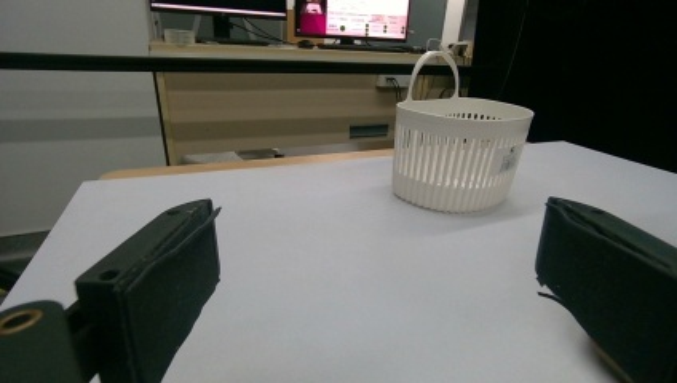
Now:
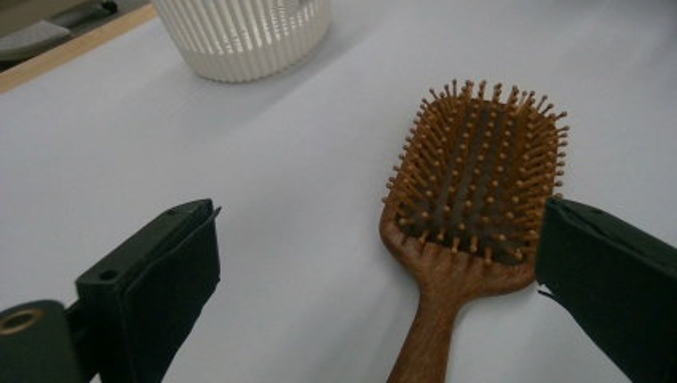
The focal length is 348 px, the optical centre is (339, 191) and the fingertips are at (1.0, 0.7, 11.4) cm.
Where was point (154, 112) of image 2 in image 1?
[360, 207]
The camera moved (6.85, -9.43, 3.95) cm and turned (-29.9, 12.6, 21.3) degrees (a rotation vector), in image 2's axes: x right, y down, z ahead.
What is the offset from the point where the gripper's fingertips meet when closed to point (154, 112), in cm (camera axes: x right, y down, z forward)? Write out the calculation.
Match in image 1: (360, 207)
Lens distortion: small
Without the rotation = (360, 207) rotated by (29.9, -12.6, -21.3) degrees = (248, 20)
Disparity in x = 248 − 154 = 94 px
Pixels from centre = 248 − 339 = -91 px
Depth = (focal length × move right − pixels from centre × move ahead) / disparity = (348 × 6.85 − (-91) × 3.95) / 94 = (2383.8 − (-359.45)) / 94 = 2743.25 / 94 = 29.2 cm
Right of the camera ≈ -15.7 cm
Down from the camera ≈ -6.7 cm
Offset = (right, down, depth) − fingertips = (-15.7, -6.7, 29.2) − (1.0, 0.7, 11.4) = (-16.7, -7.4, 17.8) cm
Between the fingers? no
